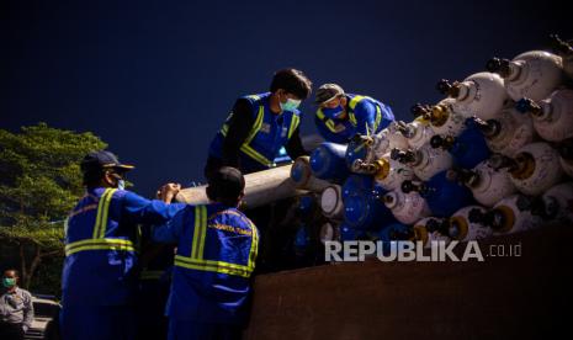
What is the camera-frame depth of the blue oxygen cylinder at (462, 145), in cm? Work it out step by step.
Opposite edges: (432, 146), (475, 120)
Real size across the line of sight ≈ 25.5 cm
Size in the image = √((475 − 432)² + (146 − 120)²) = 50 px
Focal length ≈ 520 px
Depth = focal length × real size ÷ size in the image = 520 × 25.5 ÷ 50 = 265.2 cm
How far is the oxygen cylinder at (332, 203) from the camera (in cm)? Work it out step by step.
Opposite edges: (331, 184), (331, 218)
Real size across the line of sight ≈ 23.4 cm
Size in the image = 218 − 184 = 34 px
Depth = focal length × real size ÷ size in the image = 520 × 23.4 ÷ 34 = 357.9 cm
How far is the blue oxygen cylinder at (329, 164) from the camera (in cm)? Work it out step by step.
Opposite edges: (329, 142), (329, 181)
Real size across the line of sight ≈ 27.5 cm
Size in the image = 181 − 142 = 39 px
Depth = focal length × real size ÷ size in the image = 520 × 27.5 ÷ 39 = 366.7 cm
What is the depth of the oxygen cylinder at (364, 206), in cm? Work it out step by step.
Opposite edges: (342, 216), (392, 216)
Real size across the line of sight ≈ 31.2 cm
Size in the image = 392 − 342 = 50 px
Depth = focal length × real size ÷ size in the image = 520 × 31.2 ÷ 50 = 324.5 cm
